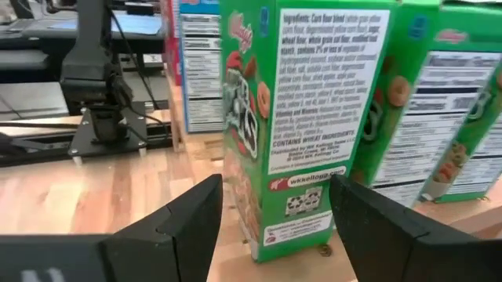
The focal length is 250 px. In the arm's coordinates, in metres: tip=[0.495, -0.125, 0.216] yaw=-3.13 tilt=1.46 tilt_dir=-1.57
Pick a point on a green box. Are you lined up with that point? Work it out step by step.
Green box: pixel (302, 117)
Where the gripper would land if lowered straight down: (274, 217)
Offset right in the image ≈ 0.004 m
Offset up in the image ≈ -0.005 m (as if seen from straight overhead; perspective puts the point's pixel above the landing spot)
Image right, in the arm's axes = (cos(yaw), sin(yaw)) = (cos(-3.13), sin(-3.13)) = (-1.000, -0.012)
Image up, in the arm's axes = (-sin(yaw), cos(yaw)) = (0.012, -1.000)
Move = offset right × image right + offset up × image up = 0.004 × (-1.000, -0.012) + (-0.005) × (0.012, -1.000) = (-0.004, 0.005) m
Target = tip + move = (0.495, -0.125) + (-0.004, 0.005) = (0.491, -0.120) m
Length of the move = √((-0.004)² + 0.005²) = 0.006 m
Lined up (within 0.02 m)? 0.006 < 0.02, so yes
